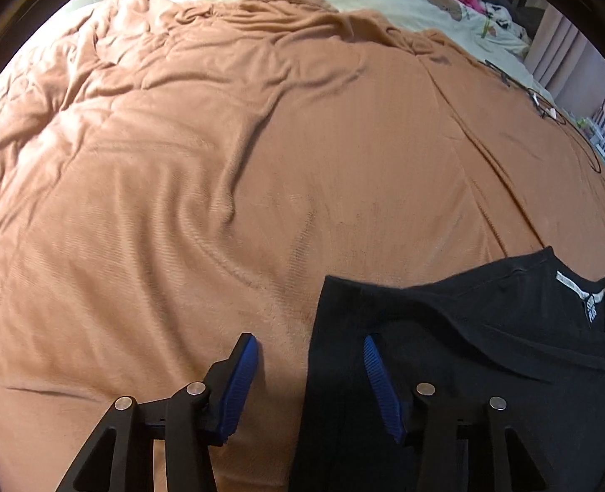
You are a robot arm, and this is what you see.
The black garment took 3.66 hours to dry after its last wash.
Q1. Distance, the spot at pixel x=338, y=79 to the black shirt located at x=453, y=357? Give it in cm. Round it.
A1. 28

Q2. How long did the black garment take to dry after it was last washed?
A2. 3.66 hours

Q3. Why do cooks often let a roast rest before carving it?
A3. Resting helps the meat hold on to its juices when it is cut.

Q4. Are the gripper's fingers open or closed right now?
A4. They are open.

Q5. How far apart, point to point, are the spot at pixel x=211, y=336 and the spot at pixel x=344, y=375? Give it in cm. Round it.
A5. 7

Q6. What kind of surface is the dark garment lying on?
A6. It is lying on a wrinkled, brownish-orange cloth that looks like a bedsheet.

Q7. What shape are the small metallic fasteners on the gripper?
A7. They are round, like little discs.

